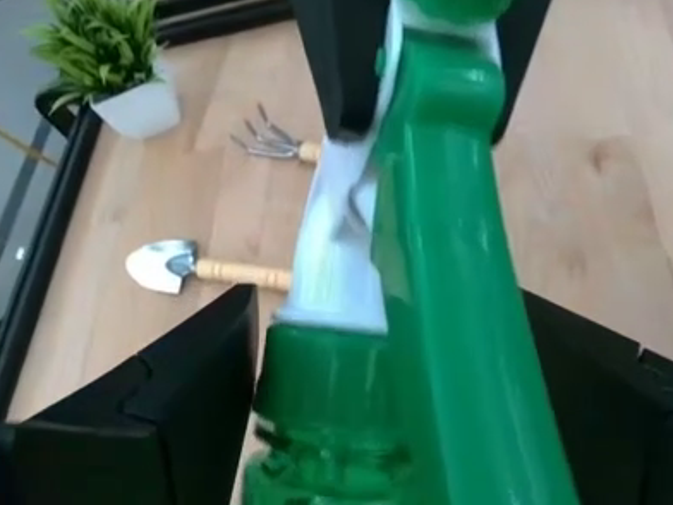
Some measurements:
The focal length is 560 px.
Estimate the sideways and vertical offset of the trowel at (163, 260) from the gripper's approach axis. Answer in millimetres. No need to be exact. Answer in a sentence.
To line the gripper up with the trowel at (163, 260) in its own frame, it should move 135mm to the left and 149mm down.
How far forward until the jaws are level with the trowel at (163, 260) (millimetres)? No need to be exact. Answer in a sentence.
For the fingertips to be even with the trowel at (163, 260), the arm must advance 325mm.
